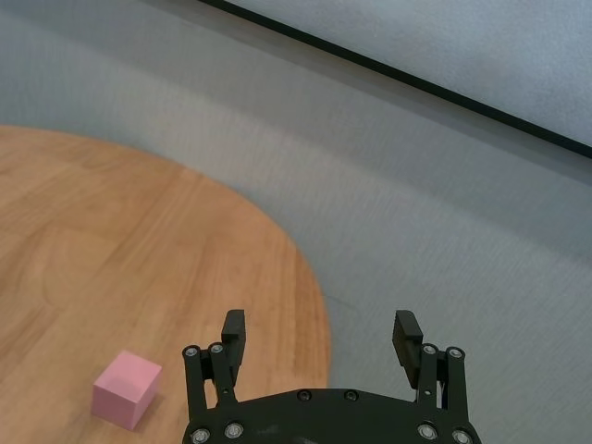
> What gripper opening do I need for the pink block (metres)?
0.037 metres.
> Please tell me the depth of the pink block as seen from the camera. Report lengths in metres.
0.224 metres.
